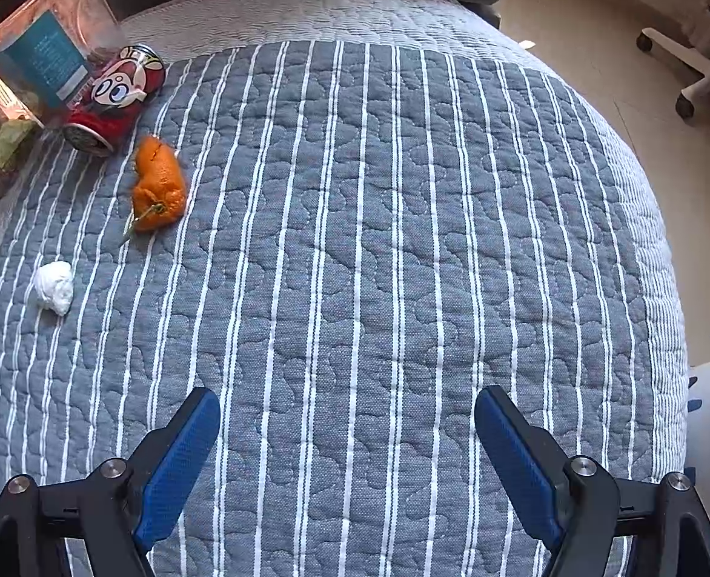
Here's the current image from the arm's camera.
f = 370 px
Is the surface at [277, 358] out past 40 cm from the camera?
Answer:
no
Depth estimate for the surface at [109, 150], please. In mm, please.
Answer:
214 mm
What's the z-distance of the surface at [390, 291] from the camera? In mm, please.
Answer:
196 mm
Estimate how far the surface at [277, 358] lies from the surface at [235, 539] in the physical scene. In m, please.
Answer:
0.099 m
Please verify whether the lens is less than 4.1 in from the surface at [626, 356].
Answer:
no
